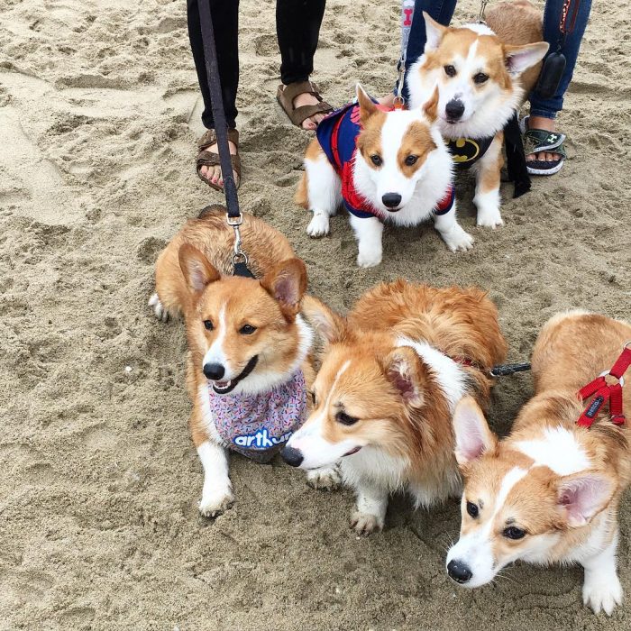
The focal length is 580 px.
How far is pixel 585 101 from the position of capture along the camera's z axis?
461 cm

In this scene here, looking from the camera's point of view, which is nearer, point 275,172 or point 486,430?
point 486,430

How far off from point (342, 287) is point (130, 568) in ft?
5.98

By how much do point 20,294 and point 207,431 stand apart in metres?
1.47

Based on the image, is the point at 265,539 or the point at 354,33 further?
the point at 354,33

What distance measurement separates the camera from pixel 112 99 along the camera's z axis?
4691mm

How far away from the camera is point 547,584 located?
208cm

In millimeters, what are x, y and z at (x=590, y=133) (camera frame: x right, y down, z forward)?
(2024, -1335, 4230)

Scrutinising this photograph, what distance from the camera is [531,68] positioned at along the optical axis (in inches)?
151

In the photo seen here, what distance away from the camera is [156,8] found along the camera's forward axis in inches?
226

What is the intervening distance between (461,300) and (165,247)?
1.86 metres

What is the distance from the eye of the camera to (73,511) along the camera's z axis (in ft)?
7.59

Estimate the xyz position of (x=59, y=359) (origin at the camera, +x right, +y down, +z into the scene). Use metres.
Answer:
(-1.28, 0.22, 2.88)

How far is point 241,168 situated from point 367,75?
1.73m

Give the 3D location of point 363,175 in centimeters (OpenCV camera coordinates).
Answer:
(28, -81, 333)

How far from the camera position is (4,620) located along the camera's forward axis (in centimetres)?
201

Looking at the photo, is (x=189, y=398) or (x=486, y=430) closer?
(x=486, y=430)

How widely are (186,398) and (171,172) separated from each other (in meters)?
1.92

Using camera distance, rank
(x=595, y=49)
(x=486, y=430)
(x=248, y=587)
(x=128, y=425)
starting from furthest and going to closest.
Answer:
(x=595, y=49)
(x=128, y=425)
(x=248, y=587)
(x=486, y=430)

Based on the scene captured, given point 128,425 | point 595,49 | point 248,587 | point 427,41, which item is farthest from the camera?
point 595,49

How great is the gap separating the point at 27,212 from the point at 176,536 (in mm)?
2465

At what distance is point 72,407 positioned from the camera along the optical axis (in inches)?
104

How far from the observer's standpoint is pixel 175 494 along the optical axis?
7.85 feet
